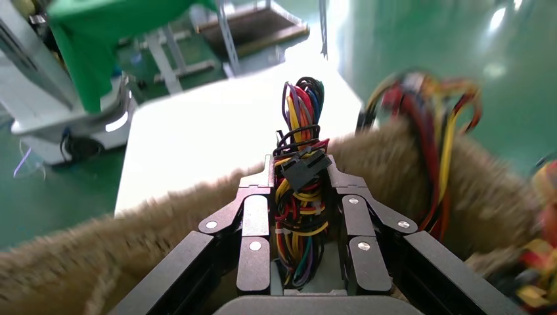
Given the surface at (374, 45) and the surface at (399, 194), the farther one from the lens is the surface at (374, 45).
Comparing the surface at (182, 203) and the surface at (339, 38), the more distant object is the surface at (339, 38).
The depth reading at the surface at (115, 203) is 148 cm.
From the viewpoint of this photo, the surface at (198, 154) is 65 cm away.
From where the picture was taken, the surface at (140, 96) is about 219 cm away.
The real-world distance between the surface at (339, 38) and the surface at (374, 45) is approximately 32 cm.
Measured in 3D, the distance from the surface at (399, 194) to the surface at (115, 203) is 158 cm.
